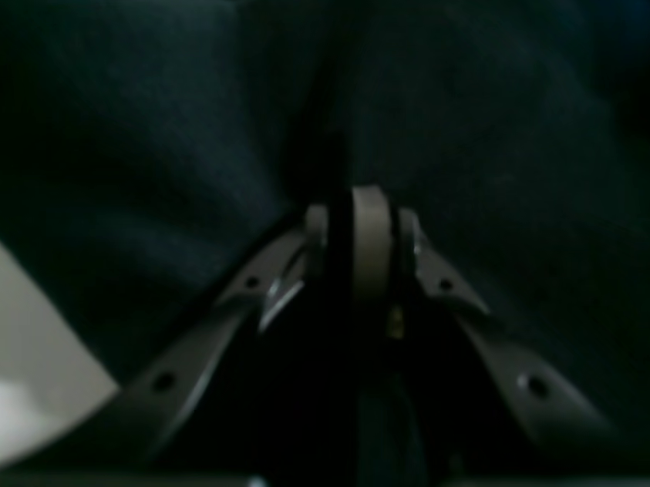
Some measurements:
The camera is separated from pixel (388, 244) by 98 millimeters.
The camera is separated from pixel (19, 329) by 120 millimeters.
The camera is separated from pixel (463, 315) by 74 millimeters.
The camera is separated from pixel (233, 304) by 80 millimeters.
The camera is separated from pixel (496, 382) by 59 millimeters.
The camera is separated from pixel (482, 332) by 70 millimeters.
